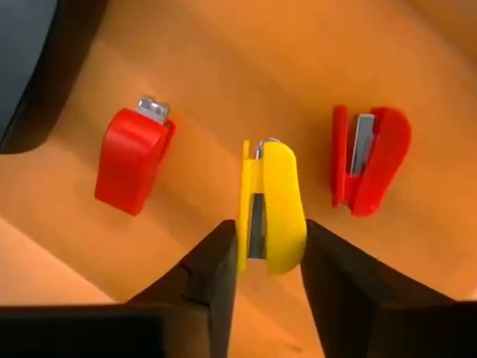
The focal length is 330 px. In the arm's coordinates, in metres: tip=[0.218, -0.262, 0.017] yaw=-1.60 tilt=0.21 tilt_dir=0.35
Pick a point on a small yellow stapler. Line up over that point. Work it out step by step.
Small yellow stapler: pixel (272, 201)
Spot straight below the gripper: (272, 232)
Error right in the image ≈ 0.000 m
Error up in the image ≈ 0.013 m
Image right, in the arm's axes = (cos(yaw), sin(yaw)) = (cos(-1.60), sin(-1.60)) = (-0.029, -1.000)
Image up, in the arm's axes = (-sin(yaw), cos(yaw)) = (1.000, -0.029)
Move = error right * image right + error up * image up = 0.000 * (-0.029, -1.000) + 0.013 * (1.000, -0.029) = (0.013, 0.000) m
New position = tip + move = (0.218, -0.262) + (0.013, 0.000) = (0.231, -0.262) m
Length of the move = sqrt(0.013^2 + 0.000^2) = 0.013 m
Lined up before the move (within 0.02 m)? 0.013 < 0.02, so yes
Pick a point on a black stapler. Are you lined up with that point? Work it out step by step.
Black stapler: pixel (2, 65)
Spot straight below the gripper: (272, 232)
Error right in the image ≈ -0.085 m
Error up in the image ≈ 0.054 m
Image right, in the arm's axes = (cos(yaw), sin(yaw)) = (cos(-1.60), sin(-1.60)) = (-0.029, -1.000)
Image up, in the arm's axes = (-sin(yaw), cos(yaw)) = (1.000, -0.029)
Move = error right * image right + error up * image up = -0.085 * (-0.029, -1.000) + 0.054 * (1.000, -0.029) = (0.056, 0.083) m
New position = tip + move = (0.218, -0.262) + (0.056, 0.083) = (0.274, -0.179) m
Length of the move = sqrt(0.056^2 + 0.083^2) = 0.100 m
Lined up (within 0.02 m)? 0.100 >= 0.02, so no
